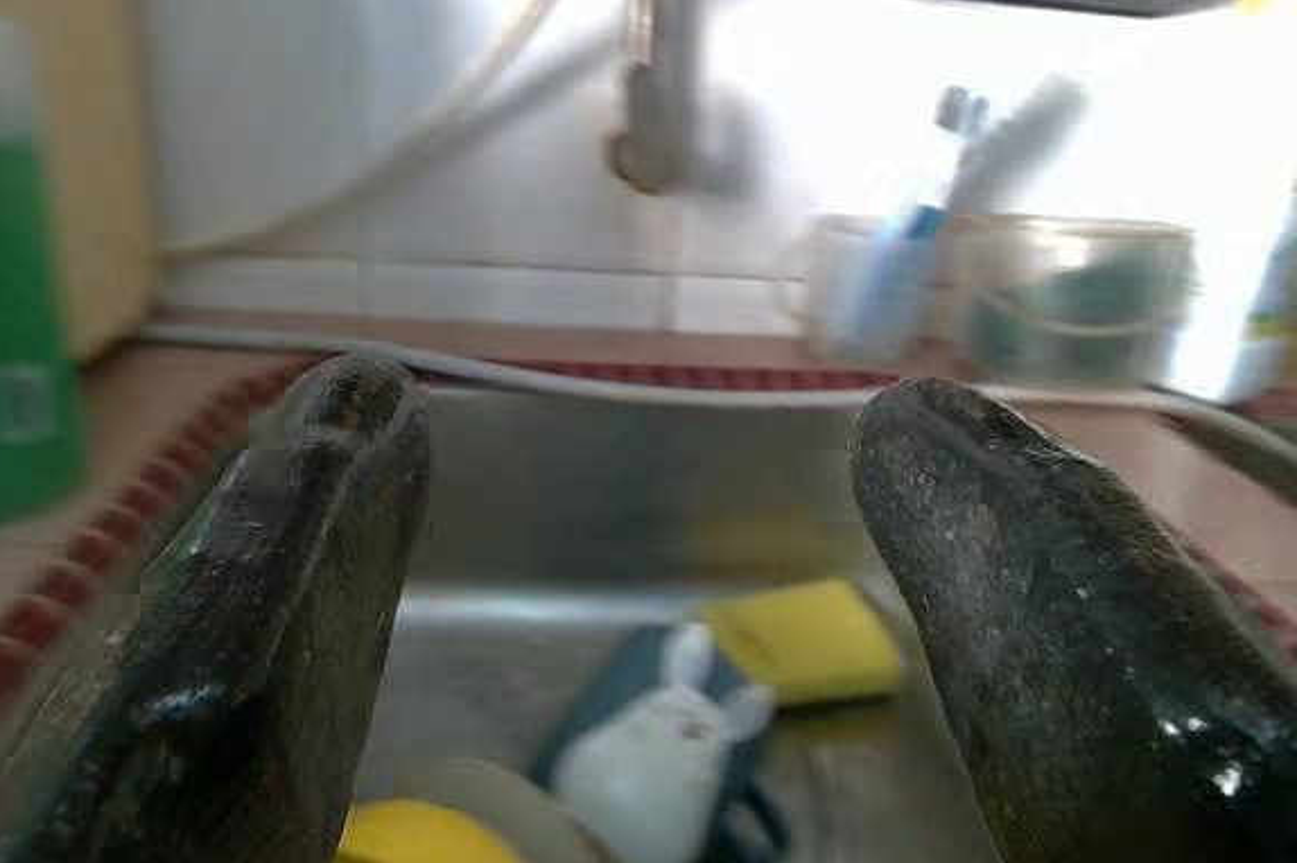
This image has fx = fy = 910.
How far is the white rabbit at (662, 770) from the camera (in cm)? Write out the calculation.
Actual size: about 8.0 cm
Endpoints: (602, 837), (735, 692)
Size in the image = sqrt((735 - 602)^2 + (837 - 692)^2) = 197 px
Depth = focal length * actual size / size in the image = 910 * 8.0 / 197 = 37.0 cm
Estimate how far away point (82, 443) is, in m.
0.336
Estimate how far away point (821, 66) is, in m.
0.523
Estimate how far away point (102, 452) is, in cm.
36.9
